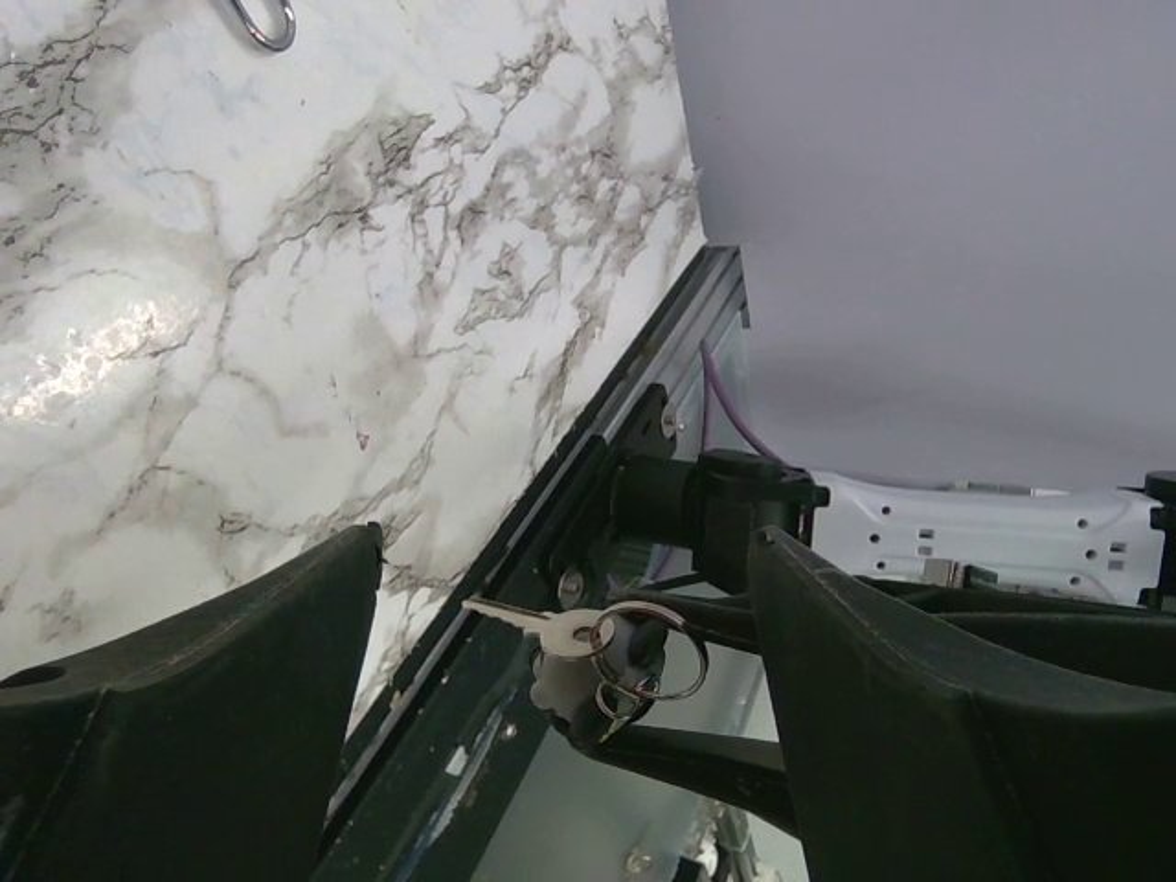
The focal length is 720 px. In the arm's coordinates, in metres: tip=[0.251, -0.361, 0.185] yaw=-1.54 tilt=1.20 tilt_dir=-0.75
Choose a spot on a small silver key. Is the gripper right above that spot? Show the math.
Small silver key: at (565, 633)
Going straight down, the gripper lands at: (116, 472)
Error right in the image ≈ -0.003 m
Error up in the image ≈ -0.018 m
Image right, in the arm's axes = (cos(yaw), sin(yaw)) = (cos(-1.54), sin(-1.54)) = (0.031, -1.000)
Image up, in the arm's axes = (-sin(yaw), cos(yaw)) = (1.000, 0.031)
Move = error right × image right + error up × image up = -0.003 × (0.031, -1.000) + (-0.018) × (1.000, 0.031) = (-0.018, 0.002) m
Goal = tip + move = (0.251, -0.361) + (-0.018, 0.002) = (0.233, -0.359) m
Distance to move = √((-0.018)² + 0.002²) = 0.018 m
Lined up (within 0.02 m)? 0.018 < 0.02, so yes
